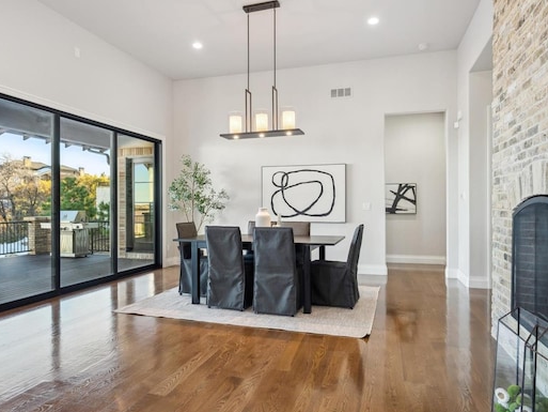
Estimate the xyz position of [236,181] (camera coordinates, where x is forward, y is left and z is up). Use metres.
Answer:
(7.00, 0.70, 0.46)

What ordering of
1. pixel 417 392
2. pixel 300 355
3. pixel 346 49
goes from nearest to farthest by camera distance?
pixel 417 392 < pixel 300 355 < pixel 346 49

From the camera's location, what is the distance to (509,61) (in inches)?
116

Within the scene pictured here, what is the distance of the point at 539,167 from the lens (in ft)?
8.00

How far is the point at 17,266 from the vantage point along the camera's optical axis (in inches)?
171

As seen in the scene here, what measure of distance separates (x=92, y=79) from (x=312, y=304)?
4.32m

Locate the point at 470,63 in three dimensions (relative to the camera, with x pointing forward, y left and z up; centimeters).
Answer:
(501, -261, 189)

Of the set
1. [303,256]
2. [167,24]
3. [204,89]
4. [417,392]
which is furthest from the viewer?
[204,89]

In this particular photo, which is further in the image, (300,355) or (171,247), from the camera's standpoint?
(171,247)

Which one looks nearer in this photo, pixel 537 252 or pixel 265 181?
pixel 537 252

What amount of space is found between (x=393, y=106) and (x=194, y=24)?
3370mm

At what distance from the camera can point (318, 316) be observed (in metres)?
3.84

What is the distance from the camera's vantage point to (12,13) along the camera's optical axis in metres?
4.10

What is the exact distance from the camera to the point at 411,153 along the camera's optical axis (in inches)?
289

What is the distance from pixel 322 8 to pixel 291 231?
2873 millimetres

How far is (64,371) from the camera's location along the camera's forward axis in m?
2.55

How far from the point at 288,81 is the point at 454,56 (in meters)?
2.70

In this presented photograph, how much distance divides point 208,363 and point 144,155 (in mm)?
4822

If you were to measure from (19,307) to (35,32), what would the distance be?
10.5 ft

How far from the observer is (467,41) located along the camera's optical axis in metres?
5.23

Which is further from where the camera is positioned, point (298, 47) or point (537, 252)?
point (298, 47)

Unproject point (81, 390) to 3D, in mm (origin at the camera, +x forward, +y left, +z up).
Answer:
(2294, 1179, -1125)

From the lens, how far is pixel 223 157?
708 centimetres
